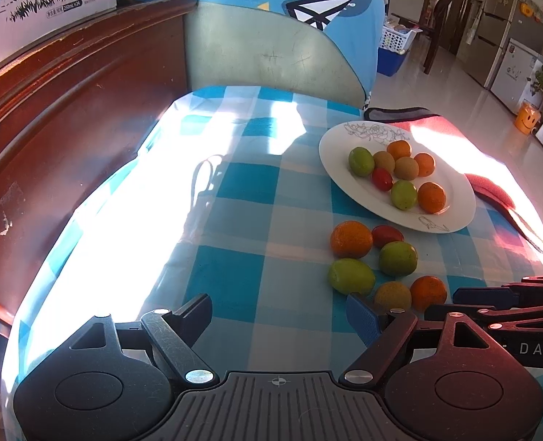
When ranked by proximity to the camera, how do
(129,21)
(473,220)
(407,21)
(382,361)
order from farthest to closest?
1. (407,21)
2. (473,220)
3. (129,21)
4. (382,361)

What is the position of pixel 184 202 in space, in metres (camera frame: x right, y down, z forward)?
(-0.084, -0.018, 0.254)

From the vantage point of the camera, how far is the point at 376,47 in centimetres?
34.3

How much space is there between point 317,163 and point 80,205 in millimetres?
257

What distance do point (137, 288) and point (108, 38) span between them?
229 mm

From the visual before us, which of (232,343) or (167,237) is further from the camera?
(167,237)

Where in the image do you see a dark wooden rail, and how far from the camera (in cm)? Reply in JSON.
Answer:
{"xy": [61, 119], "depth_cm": 17.0}

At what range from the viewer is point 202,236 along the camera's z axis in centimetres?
22.7

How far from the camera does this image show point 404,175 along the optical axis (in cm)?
27.9

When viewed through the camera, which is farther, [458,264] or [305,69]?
[305,69]

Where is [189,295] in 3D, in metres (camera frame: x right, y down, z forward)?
(-0.062, 0.056, 0.194)

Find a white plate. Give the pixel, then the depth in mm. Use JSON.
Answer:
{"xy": [457, 203], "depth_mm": 264}

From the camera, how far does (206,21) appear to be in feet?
1.12

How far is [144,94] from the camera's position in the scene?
29.6cm

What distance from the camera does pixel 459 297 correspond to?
0.590 ft

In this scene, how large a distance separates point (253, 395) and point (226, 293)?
0.15 metres

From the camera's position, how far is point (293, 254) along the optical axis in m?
0.22

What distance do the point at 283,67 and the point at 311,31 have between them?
7.9 cm

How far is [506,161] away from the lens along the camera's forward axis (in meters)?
1.07
